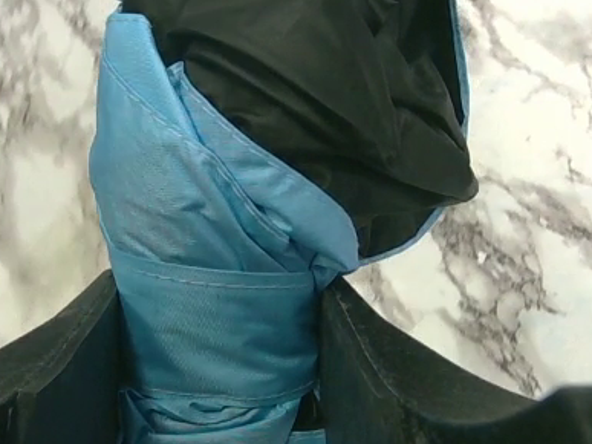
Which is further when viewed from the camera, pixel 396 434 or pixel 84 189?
pixel 84 189

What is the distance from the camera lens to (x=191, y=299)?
113 millimetres

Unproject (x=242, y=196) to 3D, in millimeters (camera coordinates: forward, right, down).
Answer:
(108, -10, -5)

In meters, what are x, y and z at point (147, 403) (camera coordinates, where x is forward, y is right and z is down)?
(0.117, -0.029, 0.035)

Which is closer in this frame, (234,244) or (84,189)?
(234,244)

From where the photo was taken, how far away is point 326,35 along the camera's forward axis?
0.336 ft

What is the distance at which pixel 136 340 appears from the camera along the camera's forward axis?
0.117m

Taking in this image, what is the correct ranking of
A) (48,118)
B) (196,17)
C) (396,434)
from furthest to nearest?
(48,118), (196,17), (396,434)

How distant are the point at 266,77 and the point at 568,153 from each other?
0.367 m

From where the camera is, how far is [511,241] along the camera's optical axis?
39.9cm

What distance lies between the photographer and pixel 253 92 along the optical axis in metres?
0.104

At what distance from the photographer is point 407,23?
4.79 inches

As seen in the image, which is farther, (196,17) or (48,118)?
(48,118)

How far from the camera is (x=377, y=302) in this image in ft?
1.285

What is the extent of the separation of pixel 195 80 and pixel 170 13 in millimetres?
14

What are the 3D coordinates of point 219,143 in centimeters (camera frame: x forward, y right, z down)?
(10.6, -1.4, -1.4)

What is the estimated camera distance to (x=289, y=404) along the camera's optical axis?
124mm

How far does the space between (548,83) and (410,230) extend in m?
0.361

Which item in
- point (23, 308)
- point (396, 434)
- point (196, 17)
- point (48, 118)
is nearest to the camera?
point (396, 434)

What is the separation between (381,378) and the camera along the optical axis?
8.3cm

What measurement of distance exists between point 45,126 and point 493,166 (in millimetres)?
340

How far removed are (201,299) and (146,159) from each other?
2.8cm

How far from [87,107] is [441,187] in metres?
0.409
